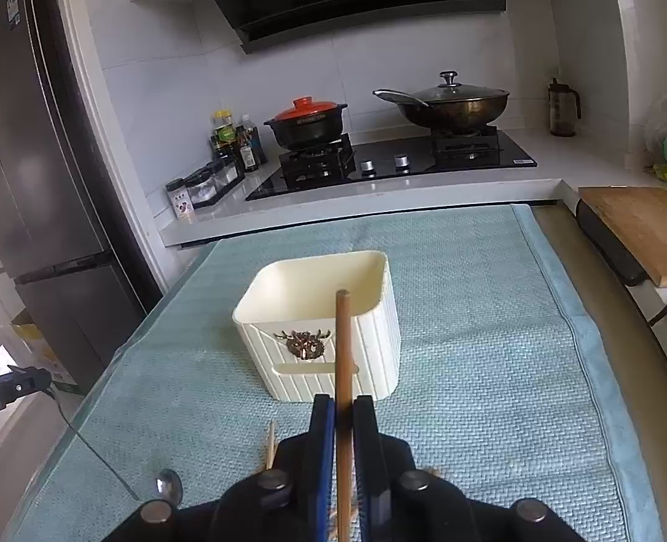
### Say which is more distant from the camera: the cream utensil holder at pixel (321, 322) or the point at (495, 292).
the point at (495, 292)

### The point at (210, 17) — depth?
116.8 cm

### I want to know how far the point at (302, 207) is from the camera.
87.9 cm

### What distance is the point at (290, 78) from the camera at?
126.6 cm

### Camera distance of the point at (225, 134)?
126.5 cm

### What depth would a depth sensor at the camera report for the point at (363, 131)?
132.6 cm

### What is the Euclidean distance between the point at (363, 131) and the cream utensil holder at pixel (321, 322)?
112.5 cm

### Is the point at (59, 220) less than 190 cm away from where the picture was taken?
yes

